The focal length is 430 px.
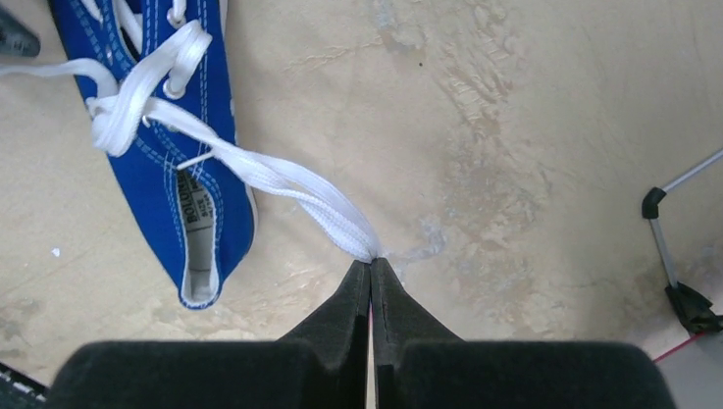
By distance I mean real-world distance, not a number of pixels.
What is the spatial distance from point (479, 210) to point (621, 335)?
20.0cm

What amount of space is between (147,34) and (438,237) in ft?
0.726

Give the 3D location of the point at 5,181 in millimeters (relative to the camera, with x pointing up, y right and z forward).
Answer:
(14, -219, 266)

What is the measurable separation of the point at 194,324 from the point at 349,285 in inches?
9.62

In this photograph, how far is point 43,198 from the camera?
10.72 inches

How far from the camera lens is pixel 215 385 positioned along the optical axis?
3.2cm

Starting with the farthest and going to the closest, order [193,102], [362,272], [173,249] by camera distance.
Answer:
[173,249] → [193,102] → [362,272]

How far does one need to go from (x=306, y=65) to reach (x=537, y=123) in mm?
164

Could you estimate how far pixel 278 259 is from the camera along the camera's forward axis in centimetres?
30.8

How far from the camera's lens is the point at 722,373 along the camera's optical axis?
27.7 centimetres

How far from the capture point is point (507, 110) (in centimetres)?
29.4

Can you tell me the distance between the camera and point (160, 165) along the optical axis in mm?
224

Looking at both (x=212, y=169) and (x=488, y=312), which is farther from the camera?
(x=488, y=312)

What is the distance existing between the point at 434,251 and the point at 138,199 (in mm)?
201

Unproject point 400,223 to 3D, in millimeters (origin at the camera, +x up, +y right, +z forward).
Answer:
(-14, 29, 311)

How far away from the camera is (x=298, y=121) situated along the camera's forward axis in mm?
278

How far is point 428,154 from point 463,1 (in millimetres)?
98

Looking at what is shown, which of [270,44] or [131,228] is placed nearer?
[270,44]

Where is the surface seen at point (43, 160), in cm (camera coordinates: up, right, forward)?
(2.7, -19.4, 26.5)

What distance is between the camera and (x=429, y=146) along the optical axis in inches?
11.62

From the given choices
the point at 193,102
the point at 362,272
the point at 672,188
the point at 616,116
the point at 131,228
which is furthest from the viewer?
the point at 672,188

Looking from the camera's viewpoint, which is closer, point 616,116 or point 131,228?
point 131,228

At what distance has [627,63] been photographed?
0.966ft
